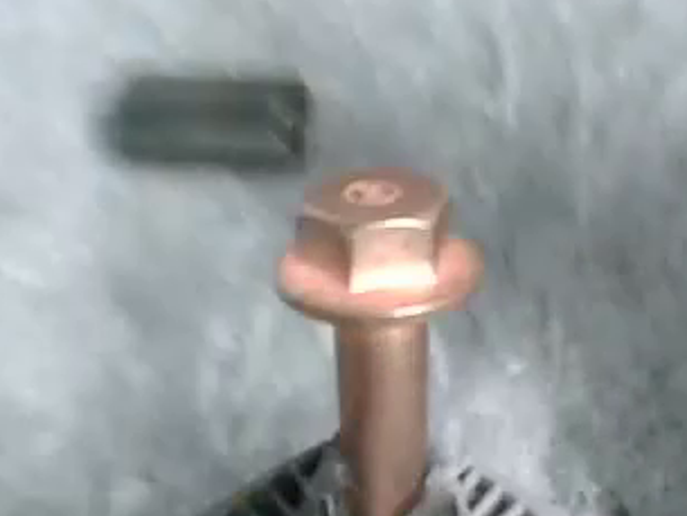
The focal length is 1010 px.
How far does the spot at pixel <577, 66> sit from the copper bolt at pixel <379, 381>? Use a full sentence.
Between the copper bolt at pixel <379, 381> and the spot at pixel <577, 66>, the distance is 9.3 cm.
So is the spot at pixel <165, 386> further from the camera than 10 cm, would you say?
Yes.
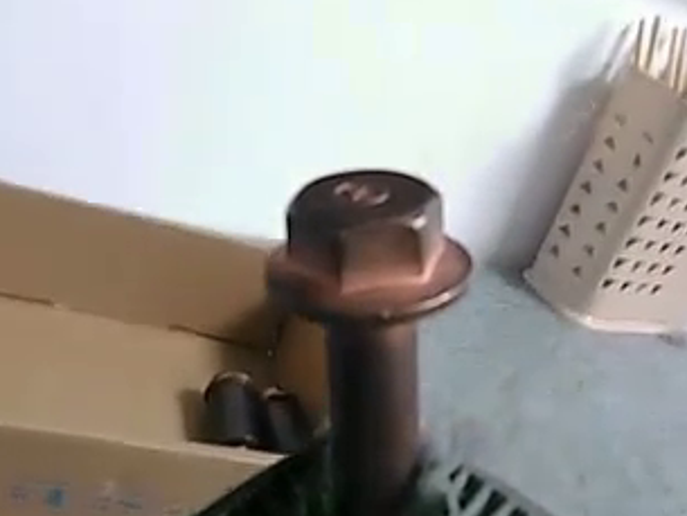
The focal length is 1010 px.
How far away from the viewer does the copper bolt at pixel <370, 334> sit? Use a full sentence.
The estimated depth of the copper bolt at pixel <370, 334> from the camera is 10.2 cm.
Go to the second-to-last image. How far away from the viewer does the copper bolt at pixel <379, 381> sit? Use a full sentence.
The z-distance from the camera to the copper bolt at pixel <379, 381> is 11.1 cm.
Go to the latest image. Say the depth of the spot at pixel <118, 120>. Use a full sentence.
Looking through the camera, the spot at pixel <118, 120> is about 50.6 cm away.
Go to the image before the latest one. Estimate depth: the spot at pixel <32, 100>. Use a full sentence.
The spot at pixel <32, 100> has a depth from the camera of 20.9 cm.
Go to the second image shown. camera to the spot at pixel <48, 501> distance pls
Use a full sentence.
By my estimate, the spot at pixel <48, 501> is 29.8 cm from the camera.
